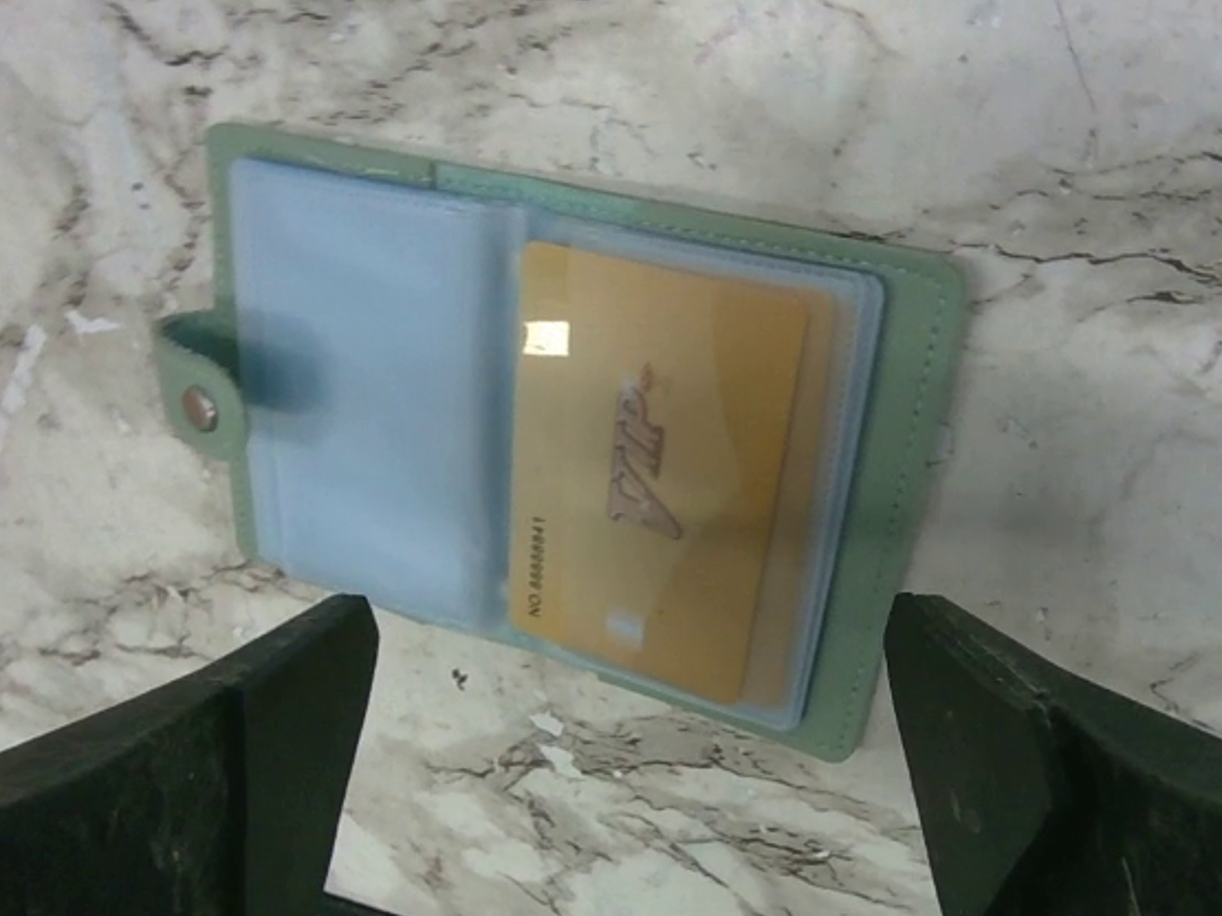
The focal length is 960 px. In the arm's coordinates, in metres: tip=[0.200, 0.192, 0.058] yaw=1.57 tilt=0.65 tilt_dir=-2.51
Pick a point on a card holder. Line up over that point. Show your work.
Card holder: pixel (562, 386)
Going straight down, the gripper lands at: (715, 533)
Error right in the picture ≈ -0.031 m
Error up in the picture ≈ 0.025 m
Picture right, in the arm's axes = (cos(yaw), sin(yaw)) = (cos(1.57), sin(1.57)) = (0.001, 1.000)
Picture up, in the arm's axes = (-sin(yaw), cos(yaw)) = (-1.000, 0.001)
Move = error right * picture right + error up * picture up = -0.031 * (0.001, 1.000) + 0.025 * (-1.000, 0.001) = (-0.025, -0.031) m
Goal = tip + move = (0.200, 0.192) + (-0.025, -0.031) = (0.175, 0.161) m
Length of the move = sqrt((-0.025)^2 + (-0.031)^2) = 0.040 m
Lined up to begin with (within 0.02 m)? 0.040 >= 0.02, so no
